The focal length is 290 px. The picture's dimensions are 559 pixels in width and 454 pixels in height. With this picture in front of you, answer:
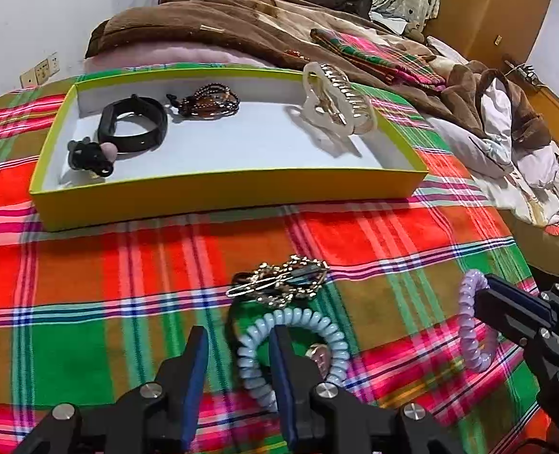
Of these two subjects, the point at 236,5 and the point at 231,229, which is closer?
the point at 231,229

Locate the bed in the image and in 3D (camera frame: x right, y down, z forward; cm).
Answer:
(2,303), at (-14.7, 3.7, 10.0)

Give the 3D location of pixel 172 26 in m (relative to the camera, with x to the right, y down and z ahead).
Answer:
(-0.159, -0.341, 0.380)

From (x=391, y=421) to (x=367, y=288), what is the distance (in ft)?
0.350

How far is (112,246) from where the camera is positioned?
0.143 m

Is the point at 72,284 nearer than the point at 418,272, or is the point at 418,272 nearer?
the point at 72,284

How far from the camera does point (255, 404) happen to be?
11.4 cm

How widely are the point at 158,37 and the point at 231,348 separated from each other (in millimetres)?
474

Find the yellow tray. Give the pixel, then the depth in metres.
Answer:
[221,197], 0.168 metres

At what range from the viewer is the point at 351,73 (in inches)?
20.01

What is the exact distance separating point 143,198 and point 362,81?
490mm

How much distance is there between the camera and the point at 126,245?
147 millimetres

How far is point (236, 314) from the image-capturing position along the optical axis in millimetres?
140

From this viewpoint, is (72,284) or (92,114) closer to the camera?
(72,284)

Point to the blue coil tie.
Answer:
(288, 317)

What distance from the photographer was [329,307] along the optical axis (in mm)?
154

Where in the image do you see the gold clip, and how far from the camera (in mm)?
(280, 281), 150 mm

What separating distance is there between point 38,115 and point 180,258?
0.232 metres

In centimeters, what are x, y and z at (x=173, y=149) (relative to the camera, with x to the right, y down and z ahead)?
(-7.6, -5.9, 20.2)

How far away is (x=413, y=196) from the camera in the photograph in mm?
247

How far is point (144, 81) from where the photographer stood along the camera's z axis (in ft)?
0.731
